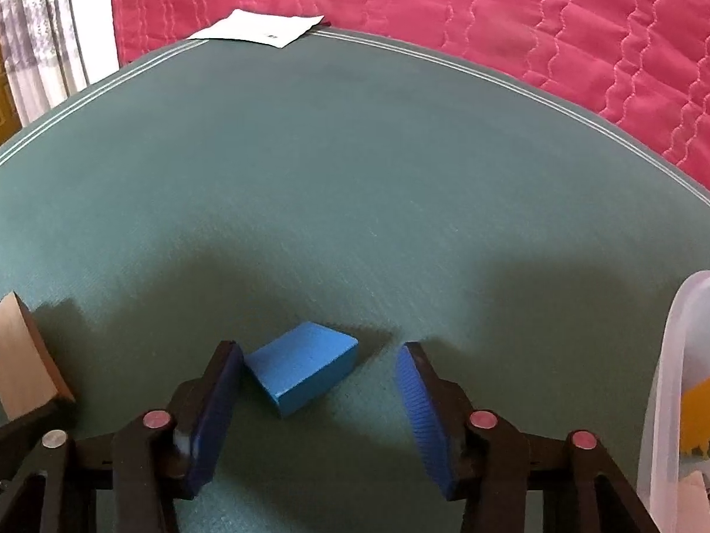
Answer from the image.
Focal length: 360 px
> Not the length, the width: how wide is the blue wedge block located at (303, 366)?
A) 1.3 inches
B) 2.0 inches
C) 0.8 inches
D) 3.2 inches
A
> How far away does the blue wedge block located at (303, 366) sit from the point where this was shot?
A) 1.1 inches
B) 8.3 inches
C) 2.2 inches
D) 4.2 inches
D
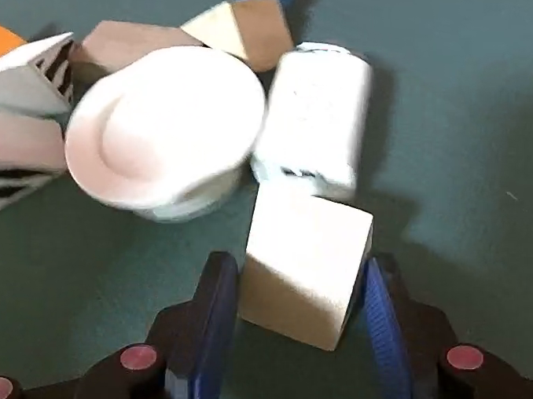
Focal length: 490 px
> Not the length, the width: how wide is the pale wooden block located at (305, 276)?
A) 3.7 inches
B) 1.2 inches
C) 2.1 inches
B
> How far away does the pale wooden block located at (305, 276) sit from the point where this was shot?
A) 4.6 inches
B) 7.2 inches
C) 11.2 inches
A
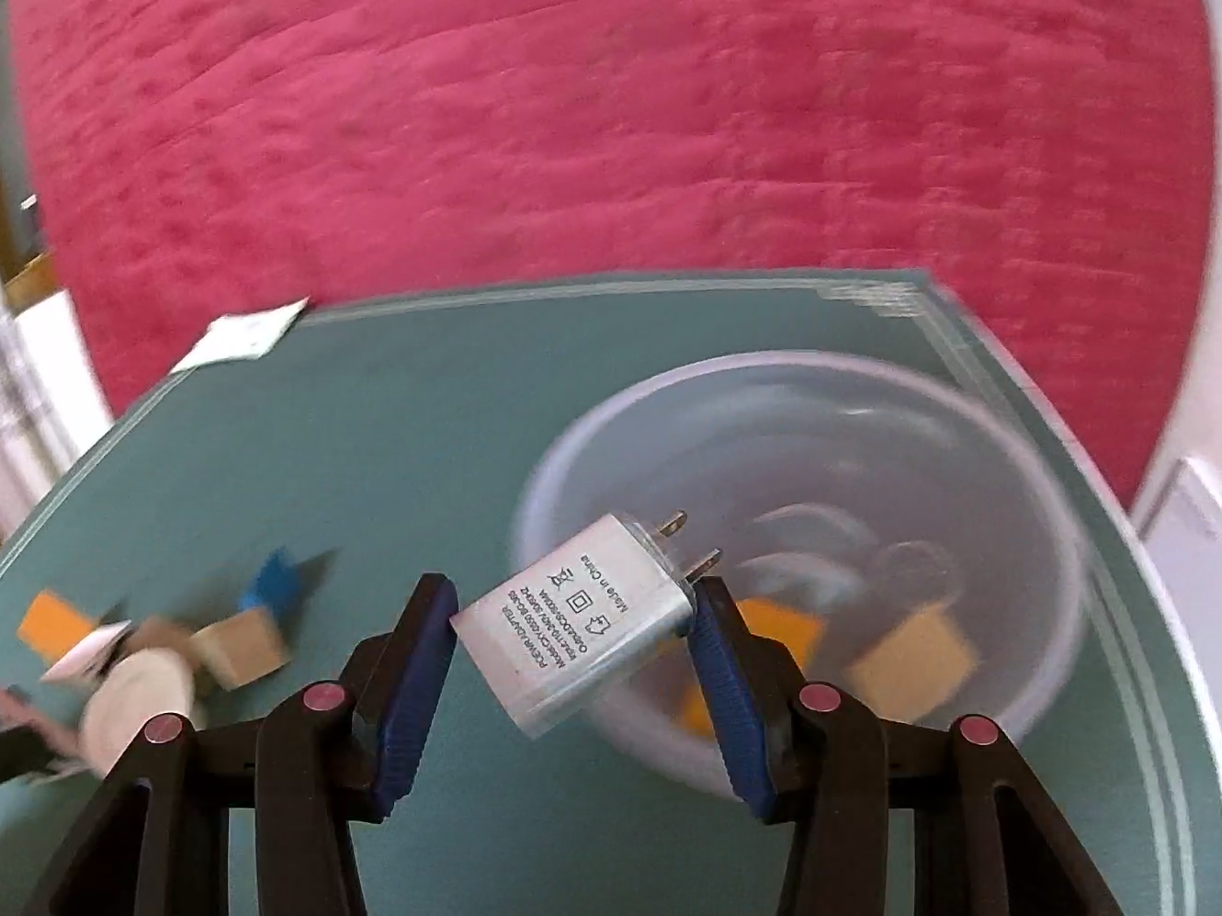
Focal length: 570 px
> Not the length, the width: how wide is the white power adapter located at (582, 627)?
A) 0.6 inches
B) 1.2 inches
B
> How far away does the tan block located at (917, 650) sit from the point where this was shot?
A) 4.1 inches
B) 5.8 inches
B
